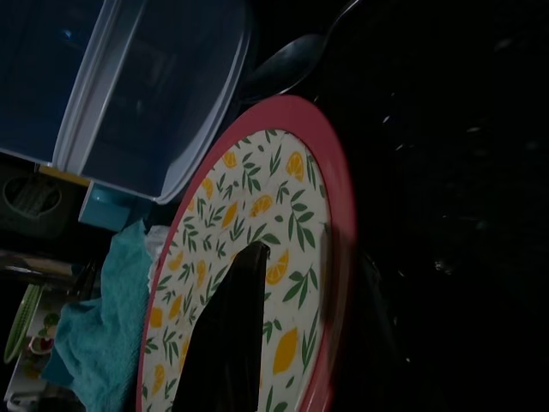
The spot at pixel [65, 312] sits 0.39 m from the camera.
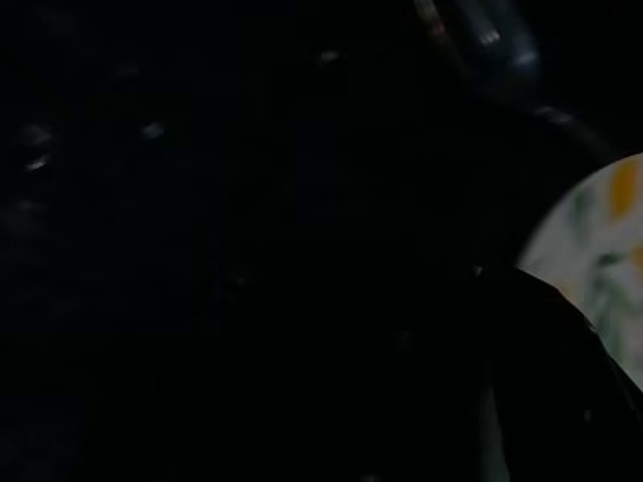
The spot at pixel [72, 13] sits 0.16 m from the camera.
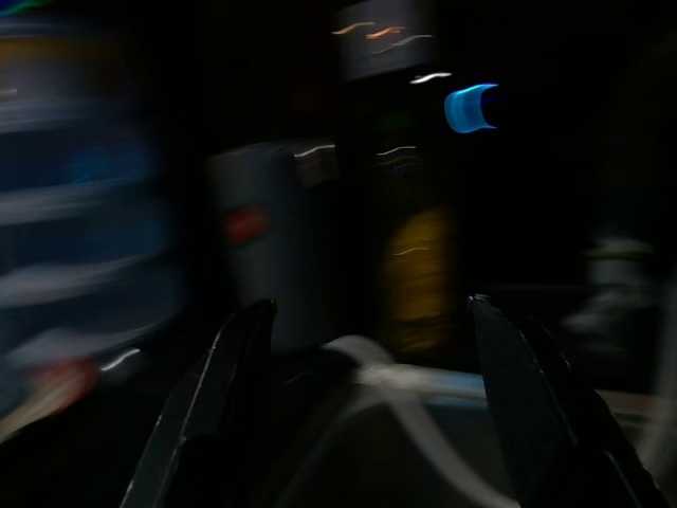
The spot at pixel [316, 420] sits 0.42 m from the camera.
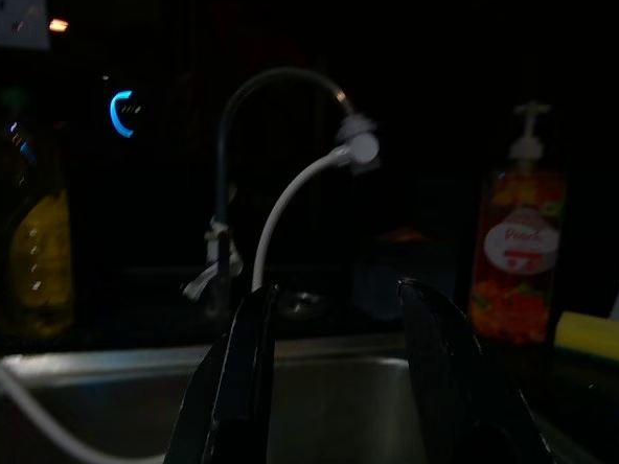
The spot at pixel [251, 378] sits 0.07 m from the camera.
